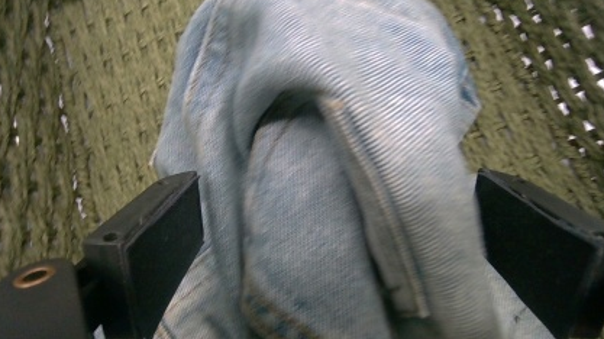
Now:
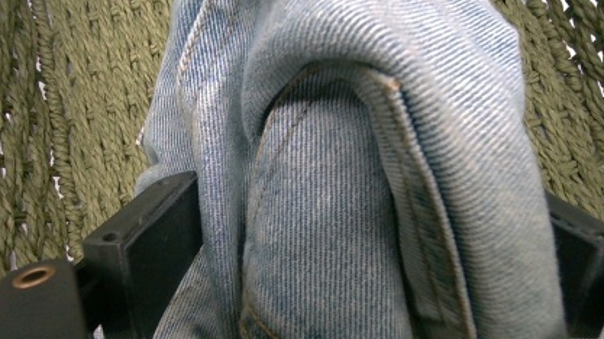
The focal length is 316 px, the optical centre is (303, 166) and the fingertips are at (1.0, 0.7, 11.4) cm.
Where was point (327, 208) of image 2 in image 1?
[304, 201]
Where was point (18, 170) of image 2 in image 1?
[48, 193]
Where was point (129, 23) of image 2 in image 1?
[138, 61]
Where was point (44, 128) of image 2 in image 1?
[67, 156]
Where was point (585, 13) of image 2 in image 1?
[531, 29]
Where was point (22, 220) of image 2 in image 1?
[53, 237]
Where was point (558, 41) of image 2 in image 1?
[514, 52]
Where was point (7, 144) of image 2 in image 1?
[39, 171]
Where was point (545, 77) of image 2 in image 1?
[505, 85]
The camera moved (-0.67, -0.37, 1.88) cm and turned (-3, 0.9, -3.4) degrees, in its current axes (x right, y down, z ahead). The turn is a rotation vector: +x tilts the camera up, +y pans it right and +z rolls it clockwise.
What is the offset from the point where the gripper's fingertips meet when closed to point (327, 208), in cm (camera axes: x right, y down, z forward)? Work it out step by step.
Match in image 1: (304, 201)
Lens distortion: small
Corrected for the turn = (304, 201) rotated by (3, -0.9, 3.4) degrees = (297, 184)
Parallax in x = 297 − 327 = -30 px
Pixels from centre = 297 − 303 = -6 px
Depth = (focal length × move right − pixels from centre × move ahead) / parallax = (316 × (-0.67) − (-6) × 1.88) / (-30) = (-211.72 − (-11.28)) / (-30) = -200.44 / (-30) = 6.7 cm
Right of the camera = (x − centre x) × depth / focal length = (327 − 303) × 6.7 / 316 = 0.5 cm
Down from the camera = (y − centre y) × depth / focal length = (208 − 166) × 6.7 / 316 = 0.9 cm
Offset = (right, down, depth) − fingertips = (0.5, 0.9, 6.7) − (1.0, 0.7, 11.4) = (-0.5, 0.2, -4.7) cm
Is that point where the fingertips would close? maybe
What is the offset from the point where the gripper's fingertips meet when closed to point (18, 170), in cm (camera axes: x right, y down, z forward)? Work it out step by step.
Match in image 1: (48, 193)
Lens distortion: small
Corrected for the turn = (48, 193) rotated by (3, -0.9, 3.4) degrees = (40, 161)
Parallax in x = 40 − 18 = 22 px
Pixels from centre = 40 − 303 = -263 px
Depth = (focal length × move right − pixels from centre × move ahead) / parallax = (316 × (-0.67) − (-263) × 1.88) / 22 = (-211.72 − (-494.44)) / 22 = 282.72 / 22 = 12.9 cm
Right of the camera ≈ -11.8 cm
Down from the camera ≈ 0.1 cm
Offset = (right, down, depth) − fingertips = (-11.8, 0.1, 12.9) − (1.0, 0.7, 11.4) = (-12.8, -0.6, 1.5) cm
Is that point where the fingertips would close? no
